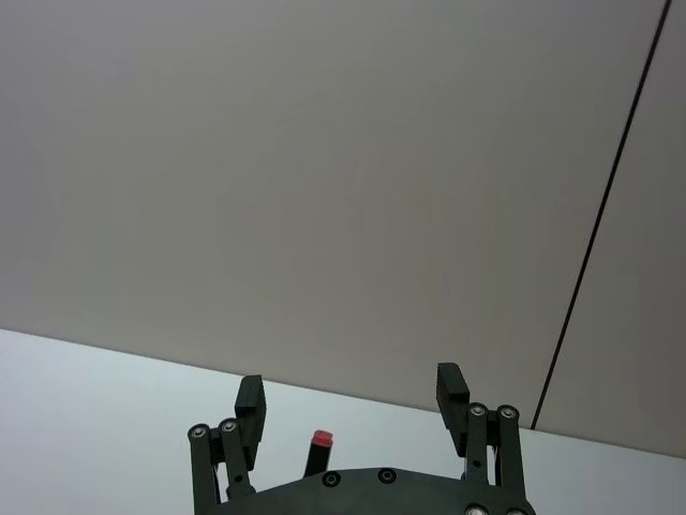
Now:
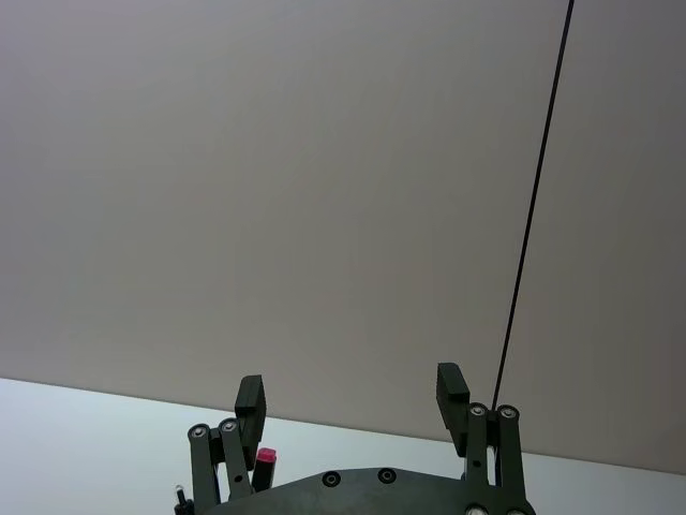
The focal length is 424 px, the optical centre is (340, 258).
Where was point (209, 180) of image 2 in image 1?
[251, 136]
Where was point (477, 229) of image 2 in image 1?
[547, 198]
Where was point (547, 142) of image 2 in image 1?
[640, 100]
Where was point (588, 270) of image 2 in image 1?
[671, 249]
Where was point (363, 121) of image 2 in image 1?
[427, 72]
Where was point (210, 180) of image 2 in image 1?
[253, 136]
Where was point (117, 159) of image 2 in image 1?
[153, 110]
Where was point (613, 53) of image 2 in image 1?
out of view
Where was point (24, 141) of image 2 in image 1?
[54, 89]
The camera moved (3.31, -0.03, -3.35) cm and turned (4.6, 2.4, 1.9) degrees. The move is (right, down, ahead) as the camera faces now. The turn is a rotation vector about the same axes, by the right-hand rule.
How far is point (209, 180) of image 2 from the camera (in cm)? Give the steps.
Match in image 1: (251, 136)
Lens distortion: small
Corrected for the turn = (251, 136) rotated by (-4.6, -2.4, -1.9) degrees = (231, 174)
Shift in x = 231 − 209 = 22 px
Pixels from centre = 231 − 340 = -109 px
Depth = (focal length × move right − pixels from centre × move ahead) / shift = (424 × 3.31 − (-109) × (-3.35)) / 22 = (1403.44 − 365.15) / 22 = 1038.29 / 22 = 47.2 cm
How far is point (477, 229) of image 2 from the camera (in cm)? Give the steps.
Match in image 1: (547, 198)
Lens distortion: small
Corrected for the turn = (547, 198) rotated by (-4.6, -2.4, -1.9) degrees = (522, 227)
Shift in x = 522 − 477 = 45 px
Pixels from centre = 522 − 340 = 182 px
Depth = (focal length × move right − pixels from centre × move ahead) / shift = (424 × 3.31 − 182 × (-3.35)) / 45 = (1403.44 − (-609.7)) / 45 = 2013.14 / 45 = 44.7 cm
